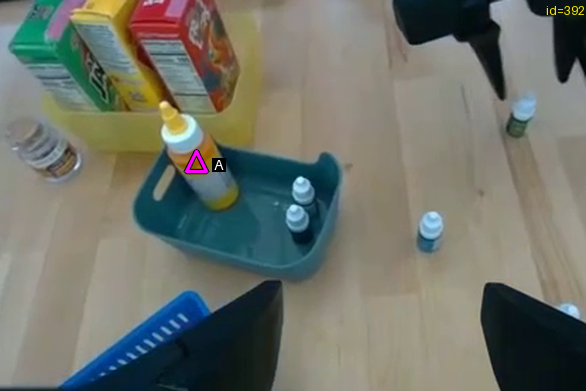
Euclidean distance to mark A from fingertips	10.9 inches.
